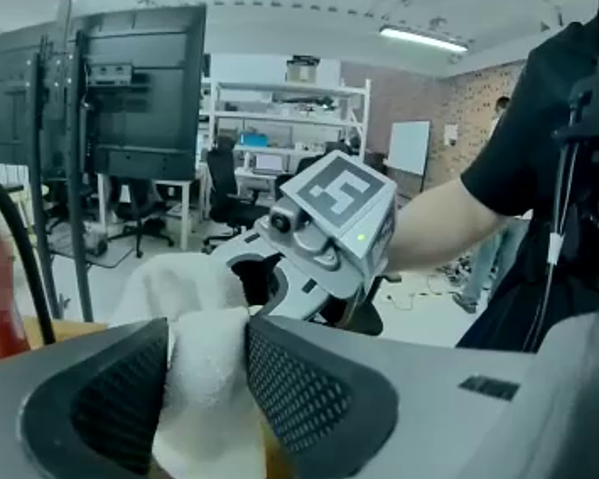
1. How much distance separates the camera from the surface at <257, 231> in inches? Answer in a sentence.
The image puts the surface at <257, 231> at a depth of 9.1 in.
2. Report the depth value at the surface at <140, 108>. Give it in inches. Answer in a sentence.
The estimated depth of the surface at <140, 108> from the camera is 28.7 in.
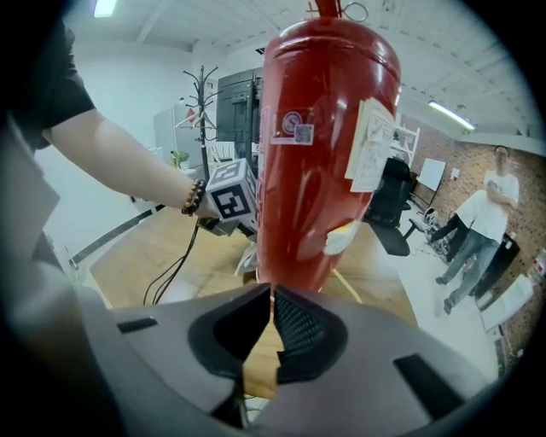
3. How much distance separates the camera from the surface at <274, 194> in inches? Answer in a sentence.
The image puts the surface at <274, 194> at a depth of 4.1 in.
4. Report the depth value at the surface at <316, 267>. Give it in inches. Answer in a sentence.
The estimated depth of the surface at <316, 267> from the camera is 5.0 in.
